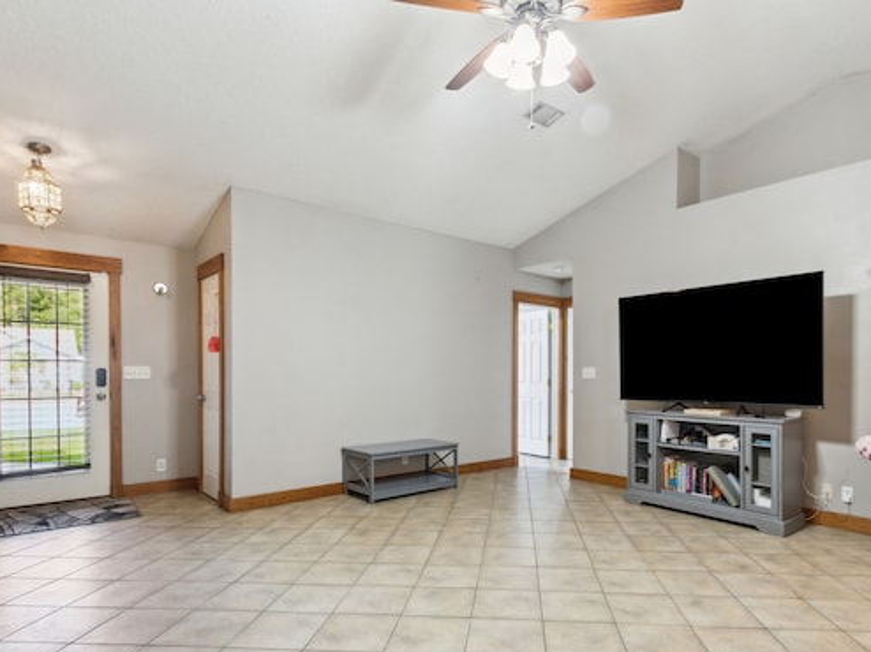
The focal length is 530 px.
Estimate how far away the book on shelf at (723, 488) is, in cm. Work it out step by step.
Endpoints: (714, 465), (738, 507)
True span ~ 36.5 cm
Span in pixels = sqrt((738 - 714)**2 + (507 - 465)**2) = 48 px
Depth = focal length * true span / span in pixels = 530 * 36.5 / 48 = 403.0 cm
